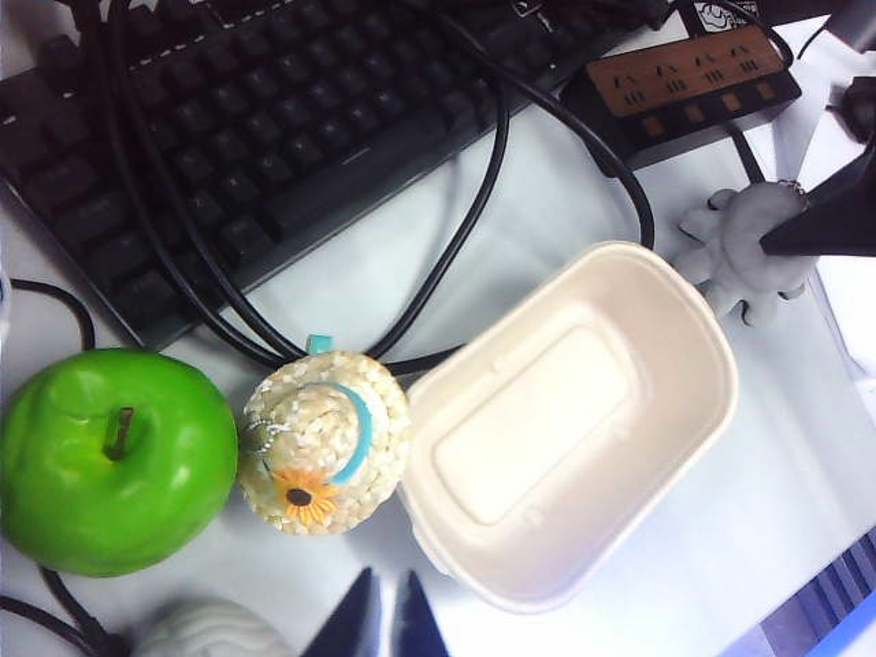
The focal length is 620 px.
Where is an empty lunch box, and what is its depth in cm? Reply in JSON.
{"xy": [685, 412], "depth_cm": 36.2}
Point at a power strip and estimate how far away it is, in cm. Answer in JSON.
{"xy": [685, 82], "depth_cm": 43.7}
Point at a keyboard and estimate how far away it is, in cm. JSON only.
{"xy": [275, 123], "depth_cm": 30.0}
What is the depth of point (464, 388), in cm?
30.8
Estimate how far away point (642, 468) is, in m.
0.343
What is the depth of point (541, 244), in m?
0.384
